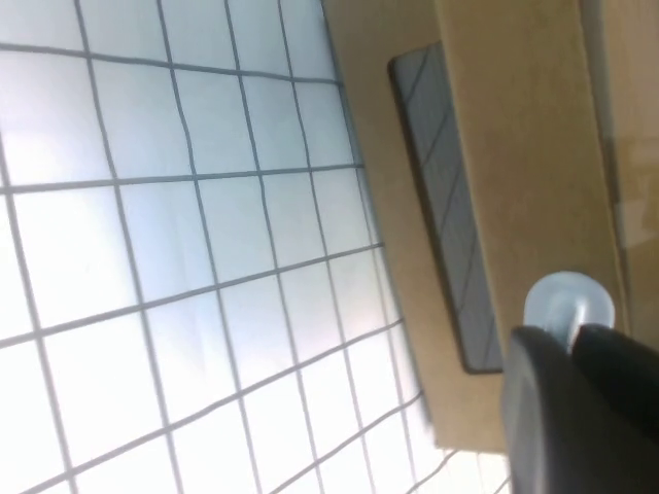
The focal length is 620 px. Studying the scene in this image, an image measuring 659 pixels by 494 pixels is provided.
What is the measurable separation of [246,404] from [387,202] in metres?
0.144

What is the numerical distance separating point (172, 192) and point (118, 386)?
0.270 ft

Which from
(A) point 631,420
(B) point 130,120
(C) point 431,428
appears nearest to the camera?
(A) point 631,420

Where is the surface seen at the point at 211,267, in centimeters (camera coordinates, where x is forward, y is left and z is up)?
(27.4, 4.8, -0.6)

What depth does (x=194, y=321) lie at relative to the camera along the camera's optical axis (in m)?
0.263

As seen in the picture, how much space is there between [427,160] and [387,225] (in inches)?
1.86

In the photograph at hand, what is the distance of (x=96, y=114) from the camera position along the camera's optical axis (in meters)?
0.241

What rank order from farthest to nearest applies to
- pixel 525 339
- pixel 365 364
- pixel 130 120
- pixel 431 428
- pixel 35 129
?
pixel 431 428 > pixel 365 364 > pixel 130 120 > pixel 35 129 > pixel 525 339

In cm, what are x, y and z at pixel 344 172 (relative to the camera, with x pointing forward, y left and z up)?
(35.9, -1.3, 4.7)

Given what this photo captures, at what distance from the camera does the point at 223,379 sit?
27.0 cm

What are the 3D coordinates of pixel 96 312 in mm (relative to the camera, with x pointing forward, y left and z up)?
(230, 82, -21)

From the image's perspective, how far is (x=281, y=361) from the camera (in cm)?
29.9

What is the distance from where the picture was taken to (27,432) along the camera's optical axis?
20.5cm

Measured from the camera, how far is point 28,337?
0.210m

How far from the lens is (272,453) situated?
0.939 ft

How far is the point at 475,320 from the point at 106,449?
0.203 m

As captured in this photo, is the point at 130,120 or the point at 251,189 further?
the point at 251,189

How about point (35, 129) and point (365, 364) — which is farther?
point (365, 364)

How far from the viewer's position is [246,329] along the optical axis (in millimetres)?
285

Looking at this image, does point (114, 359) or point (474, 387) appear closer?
point (114, 359)

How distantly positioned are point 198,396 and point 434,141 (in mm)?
176

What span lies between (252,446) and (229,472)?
1.7 cm

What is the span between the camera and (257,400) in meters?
0.284
